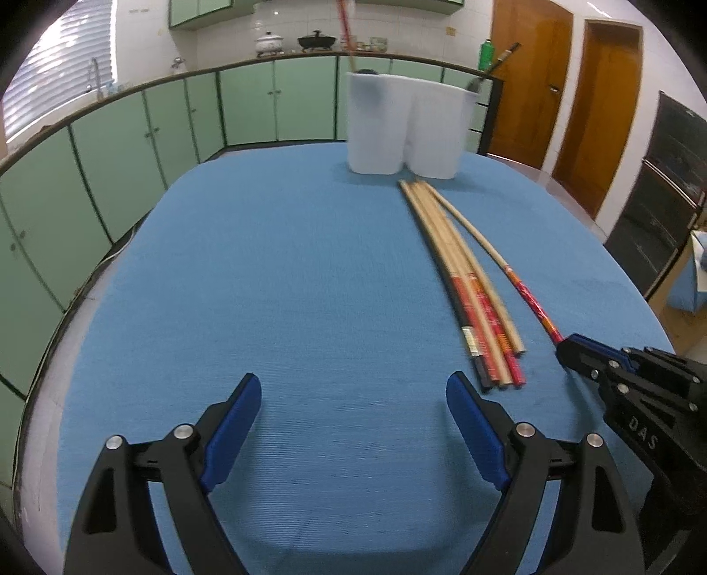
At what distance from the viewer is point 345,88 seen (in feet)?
4.780

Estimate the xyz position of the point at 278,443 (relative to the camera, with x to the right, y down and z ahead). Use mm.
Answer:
(-34, 66, 109)

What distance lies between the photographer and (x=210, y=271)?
18.0cm

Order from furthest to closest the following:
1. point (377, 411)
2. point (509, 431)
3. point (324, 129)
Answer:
1. point (324, 129)
2. point (377, 411)
3. point (509, 431)

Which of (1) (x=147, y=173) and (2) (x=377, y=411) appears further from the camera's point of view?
(1) (x=147, y=173)

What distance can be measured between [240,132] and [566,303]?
7.598 feet

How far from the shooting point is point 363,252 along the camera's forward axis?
0.198 meters

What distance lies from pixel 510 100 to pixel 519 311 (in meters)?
2.708

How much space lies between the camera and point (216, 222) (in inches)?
8.78

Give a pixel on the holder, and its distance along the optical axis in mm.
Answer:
[407, 128], 255 mm

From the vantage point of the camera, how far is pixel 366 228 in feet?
0.719

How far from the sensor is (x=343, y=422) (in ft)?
0.389

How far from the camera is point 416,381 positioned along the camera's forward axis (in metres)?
0.134

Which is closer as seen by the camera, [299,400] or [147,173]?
[299,400]

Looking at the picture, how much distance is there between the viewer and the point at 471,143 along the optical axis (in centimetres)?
165.1

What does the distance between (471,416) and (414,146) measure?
0.296m

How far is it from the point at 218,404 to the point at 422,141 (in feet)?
1.030

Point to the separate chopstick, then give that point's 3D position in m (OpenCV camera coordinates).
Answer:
(499, 261), at (0.121, -0.032, 0.198)

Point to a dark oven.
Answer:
(663, 195)

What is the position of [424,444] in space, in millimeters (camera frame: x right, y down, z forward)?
(34, 68, 112)
